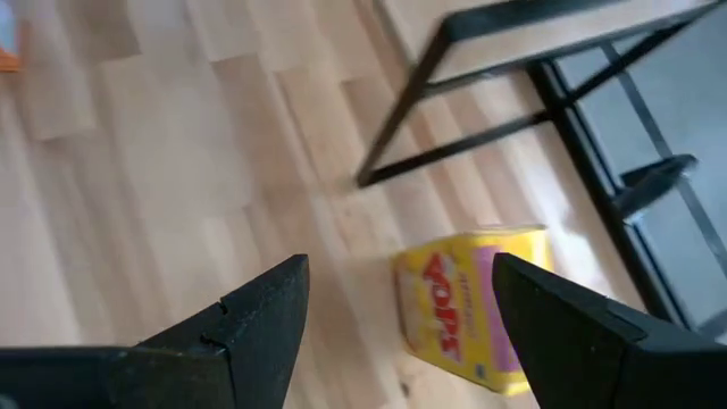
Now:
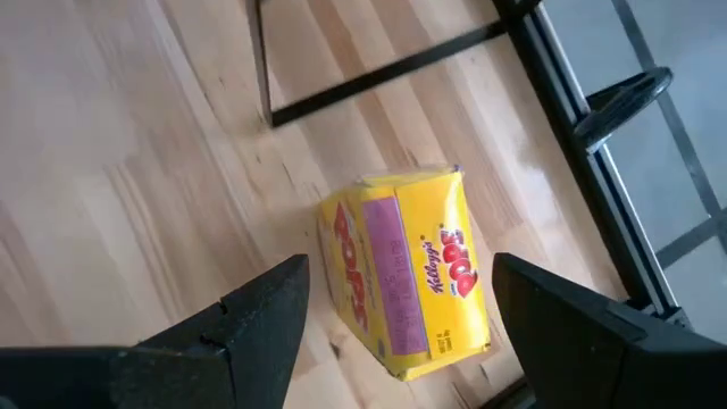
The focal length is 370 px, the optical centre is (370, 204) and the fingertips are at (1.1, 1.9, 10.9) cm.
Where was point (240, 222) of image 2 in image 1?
[329, 266]
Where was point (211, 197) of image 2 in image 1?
[307, 242]
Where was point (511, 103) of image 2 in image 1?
[556, 179]
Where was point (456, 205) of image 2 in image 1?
[544, 255]
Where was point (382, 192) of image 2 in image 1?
[488, 241]
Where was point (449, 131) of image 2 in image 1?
[504, 198]
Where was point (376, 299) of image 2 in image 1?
[478, 328]
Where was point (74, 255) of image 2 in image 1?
[194, 282]
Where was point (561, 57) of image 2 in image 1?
[599, 142]
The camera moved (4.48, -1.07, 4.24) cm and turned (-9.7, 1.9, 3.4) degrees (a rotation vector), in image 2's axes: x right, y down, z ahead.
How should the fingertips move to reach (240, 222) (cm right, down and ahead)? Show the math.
Same point in image 1: (329, 266)
Lens distortion: small
Without the rotation = (329, 266) rotated by (9.7, -1.9, -3.4) degrees = (319, 206)
Shift in x = 319 - 240 = 79 px
Pixels from centre = 319 - 370 = -51 px
Depth = (focal length · move right - pixels from centre · move ahead) / shift = (370 · 4.48 - (-51) · 4.24) / 79 = (1657.6 - (-216.24)) / 79 = 1873.84 / 79 = 23.7 cm
Right of the camera = (x - centre x) · depth / focal length = (240 - 370) · 23.7 / 370 = -8.3 cm
Down from the camera = (y - centre y) · depth / focal length = (222 - 204) · 23.7 / 370 = 1.2 cm
From the fingertips = (right, down, depth) - fingertips = (-8.3, 1.2, 23.7) - (1.1, 1.9, 10.9) = (-9.4, -0.7, 12.8) cm
Between the fingers? no
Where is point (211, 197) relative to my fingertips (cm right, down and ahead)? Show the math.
Same point in image 1: (307, 242)
Lens distortion: small
Without the rotation = (307, 242) rotated by (9.7, -1.9, -3.4) degrees = (295, 183)
Shift in x = 295 - 211 = 84 px
Pixels from centre = 295 - 370 = -75 px
Depth = (focal length · move right - pixels from centre · move ahead) / shift = (370 · 4.48 - (-75) · 4.24) / 84 = (1657.6 - (-318)) / 84 = 1975.6 / 84 = 23.5 cm
Right of the camera = (x - centre x) · depth / focal length = (211 - 370) · 23.5 / 370 = -10.1 cm
Down from the camera = (y - centre y) · depth / focal length = (197 - 204) · 23.5 / 370 = -0.4 cm
From the fingertips = (right, down, depth) - fingertips = (-10.1, -0.4, 23.5) - (1.1, 1.9, 10.9) = (-11.2, -2.3, 12.6) cm
Between the fingers? no
